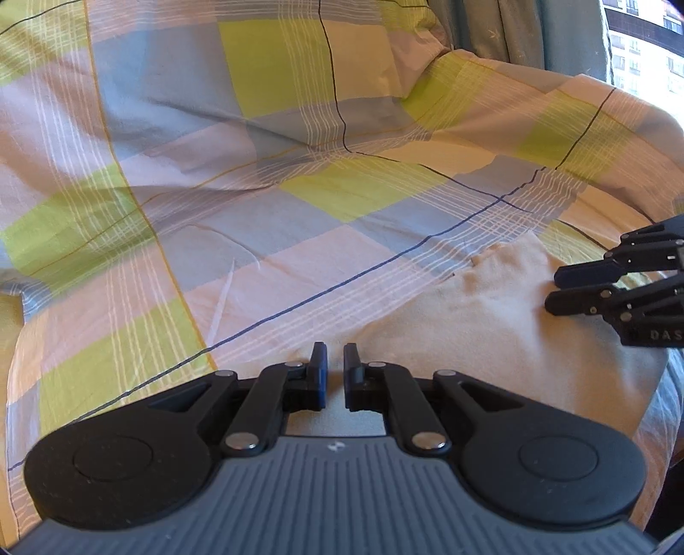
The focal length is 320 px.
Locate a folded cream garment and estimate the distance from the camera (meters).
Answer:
[491, 324], 0.176 meters

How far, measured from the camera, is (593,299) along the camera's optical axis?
145 mm

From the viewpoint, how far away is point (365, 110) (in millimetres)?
500

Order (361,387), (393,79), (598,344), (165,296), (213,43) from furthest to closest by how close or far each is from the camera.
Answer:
(393,79) > (213,43) > (165,296) > (598,344) > (361,387)

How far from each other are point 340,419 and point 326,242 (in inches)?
7.14

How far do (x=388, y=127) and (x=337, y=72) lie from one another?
0.505 feet

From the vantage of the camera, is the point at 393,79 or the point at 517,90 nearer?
the point at 517,90

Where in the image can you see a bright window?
(641, 46)

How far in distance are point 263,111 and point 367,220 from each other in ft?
0.70

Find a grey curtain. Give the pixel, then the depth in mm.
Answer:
[505, 30], 416 mm

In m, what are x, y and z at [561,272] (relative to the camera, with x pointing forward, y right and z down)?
(0.193, 0.167, 0.000)

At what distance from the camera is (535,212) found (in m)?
0.31

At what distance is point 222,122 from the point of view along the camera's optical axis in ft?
1.12

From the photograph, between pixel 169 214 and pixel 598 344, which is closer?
pixel 598 344

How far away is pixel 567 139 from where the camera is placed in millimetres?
370

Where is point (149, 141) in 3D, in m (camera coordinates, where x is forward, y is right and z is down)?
(0.283, -0.202, -0.142)

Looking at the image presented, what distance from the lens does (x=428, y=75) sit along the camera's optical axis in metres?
0.52

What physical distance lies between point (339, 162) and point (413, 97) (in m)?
0.25

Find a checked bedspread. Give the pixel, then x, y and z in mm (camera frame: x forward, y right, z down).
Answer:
(256,222), at (334, -85, -54)

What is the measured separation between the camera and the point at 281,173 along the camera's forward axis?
0.42m

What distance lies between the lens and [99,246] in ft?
0.95
